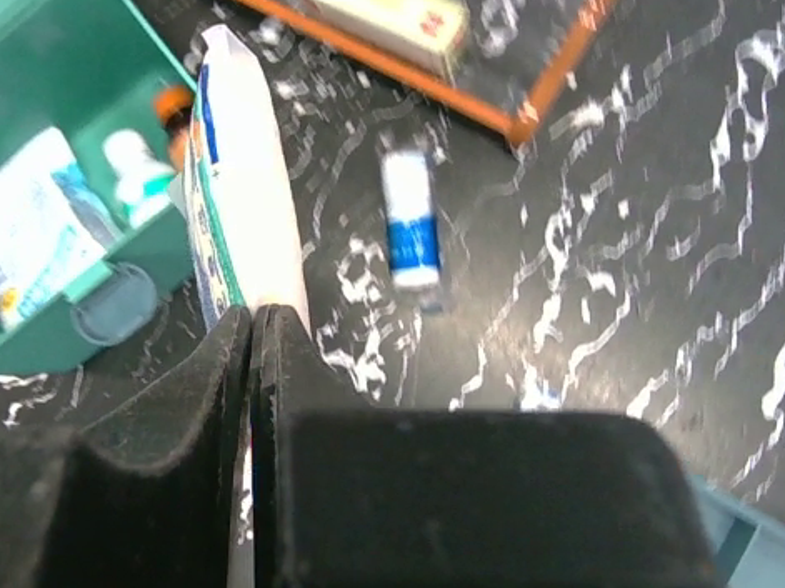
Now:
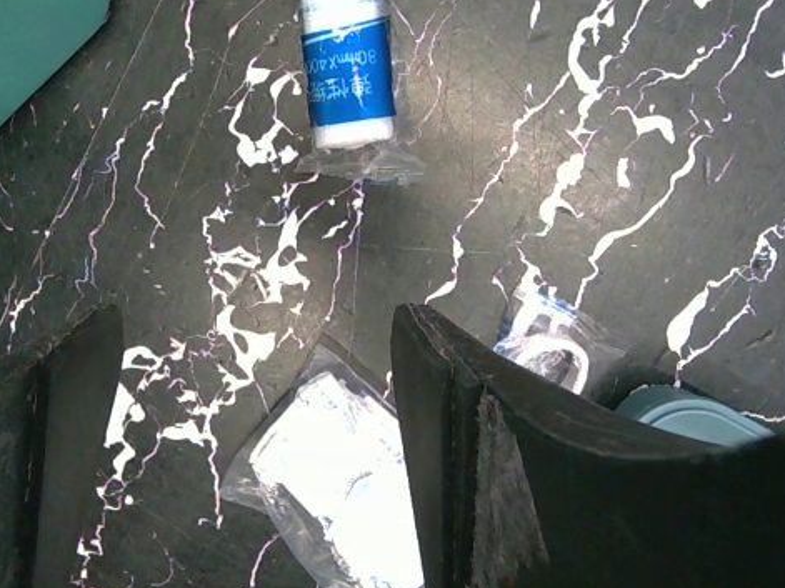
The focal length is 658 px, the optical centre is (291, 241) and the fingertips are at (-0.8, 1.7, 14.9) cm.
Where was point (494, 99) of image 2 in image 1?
[502, 264]
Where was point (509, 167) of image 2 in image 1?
[513, 305]
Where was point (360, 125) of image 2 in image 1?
[420, 273]
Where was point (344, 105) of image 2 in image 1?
[410, 262]
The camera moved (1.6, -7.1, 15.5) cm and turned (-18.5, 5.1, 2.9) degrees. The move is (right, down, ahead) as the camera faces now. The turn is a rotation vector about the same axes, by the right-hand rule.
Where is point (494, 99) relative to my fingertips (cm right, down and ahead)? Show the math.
Same point in image 1: (502, 264)
Lens distortion: small
Corrected for the turn = (502, 264) rotated by (18.5, -5.1, -2.9) degrees = (442, 39)
Disparity in y = 39 − 99 = -60 px
Pixels from centre = 39 − 241 = -202 px
Depth = (focal length × move down − pixels from centre × move ahead) / disparity = (658 × (-7.1) − (-202) × 15.5) / (-60) = (-4671.8 − (-3131)) / (-60) = -1540.8 / (-60) = 25.7 cm
Right of the camera = (x − centre x) × depth / focal length = (494 − 291) × 25.7 / 658 = 7.9 cm
Down from the camera = (y − centre y) × depth / focal length = (99 − 241) × 25.7 / 658 = -5.5 cm
From the fingertips = (right, down, depth) − fingertips = (7.9, -5.5, 25.7) − (-0.8, 1.7, 14.9) = (8.7, -7.2, 10.8) cm
Is that point where the fingertips would close? no
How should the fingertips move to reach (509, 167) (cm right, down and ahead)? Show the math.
Same point in image 1: (513, 305)
Lens distortion: small
Corrected for the turn = (513, 305) rotated by (18.5, -5.1, -2.9) degrees = (451, 81)
Disparity in y = 81 − 167 = -86 px
Pixels from centre = 81 − 241 = -160 px
Depth = (focal length × move down − pixels from centre × move ahead) / disparity = (658 × (-7.1) − (-160) × 15.5) / (-86) = (-4671.8 − (-2480)) / (-86) = -2191.8 / (-86) = 25.5 cm
Right of the camera = (x − centre x) × depth / focal length = (509 − 291) × 25.5 / 658 = 8.4 cm
Down from the camera = (y − centre y) × depth / focal length = (167 − 241) × 25.5 / 658 = -2.9 cm
From the fingertips = (right, down, depth) − fingertips = (8.4, -2.9, 25.5) − (-0.8, 1.7, 14.9) = (9.2, -4.6, 10.6) cm
Is that point where the fingertips would close? no
